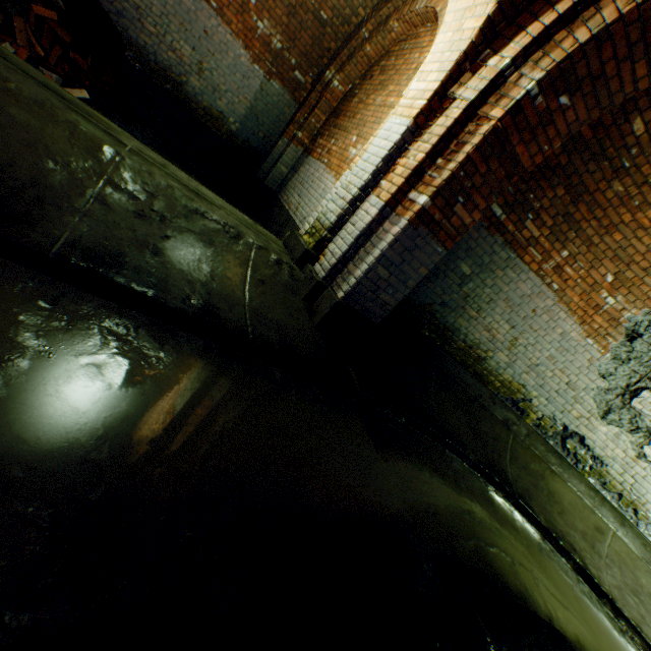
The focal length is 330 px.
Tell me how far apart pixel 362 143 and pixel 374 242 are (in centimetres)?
268

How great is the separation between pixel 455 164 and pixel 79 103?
132 inches

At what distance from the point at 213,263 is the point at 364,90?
17.2ft

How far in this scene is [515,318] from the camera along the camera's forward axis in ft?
16.1

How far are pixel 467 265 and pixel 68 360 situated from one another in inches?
174

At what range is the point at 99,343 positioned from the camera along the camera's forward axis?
5.44 feet

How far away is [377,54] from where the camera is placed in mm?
6070

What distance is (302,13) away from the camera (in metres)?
6.17

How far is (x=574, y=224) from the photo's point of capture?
4.28 meters

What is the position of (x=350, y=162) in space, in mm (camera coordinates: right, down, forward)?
(398, -2608, 5199)

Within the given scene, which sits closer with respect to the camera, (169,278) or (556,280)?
(169,278)

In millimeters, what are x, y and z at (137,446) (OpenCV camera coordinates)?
(-800, 514, 1387)

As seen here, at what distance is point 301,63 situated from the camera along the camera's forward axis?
22.0 feet

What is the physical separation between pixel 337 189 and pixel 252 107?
438 cm

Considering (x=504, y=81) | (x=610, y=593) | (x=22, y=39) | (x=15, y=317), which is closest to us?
(x=15, y=317)

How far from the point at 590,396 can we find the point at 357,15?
781 centimetres

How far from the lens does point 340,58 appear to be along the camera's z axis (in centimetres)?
642

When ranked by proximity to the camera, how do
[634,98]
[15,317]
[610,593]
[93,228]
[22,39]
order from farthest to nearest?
[22,39]
[610,593]
[634,98]
[93,228]
[15,317]

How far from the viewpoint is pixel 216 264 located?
9.26 feet

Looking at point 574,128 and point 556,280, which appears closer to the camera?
point 574,128

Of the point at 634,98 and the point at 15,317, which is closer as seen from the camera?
the point at 15,317

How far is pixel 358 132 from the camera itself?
5.43 m

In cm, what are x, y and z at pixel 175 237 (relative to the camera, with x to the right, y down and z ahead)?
(-121, -71, 263)
